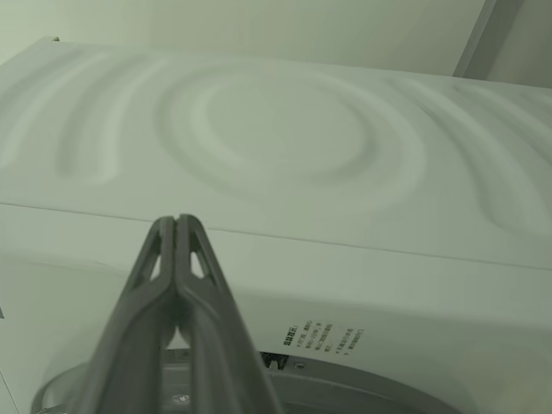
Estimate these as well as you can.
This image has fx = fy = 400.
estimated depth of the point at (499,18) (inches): 29
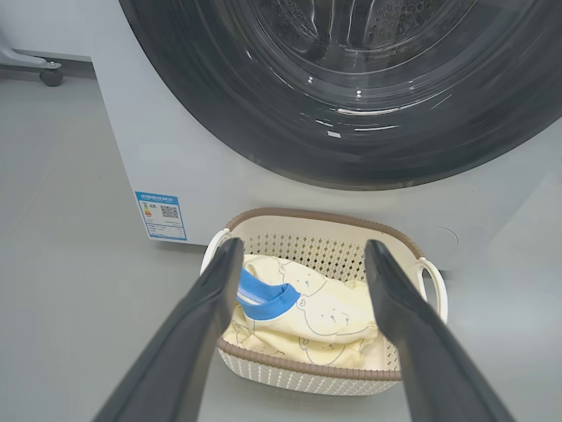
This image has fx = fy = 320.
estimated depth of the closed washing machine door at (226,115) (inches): 13
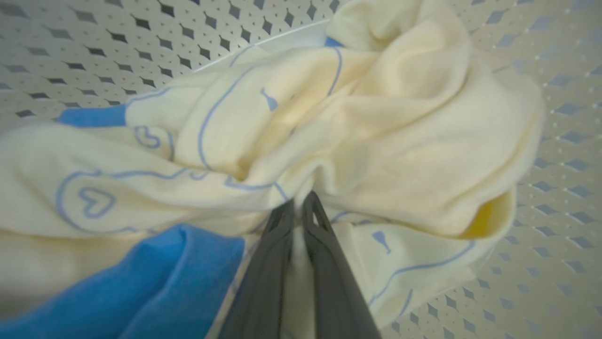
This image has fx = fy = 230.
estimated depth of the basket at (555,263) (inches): 6
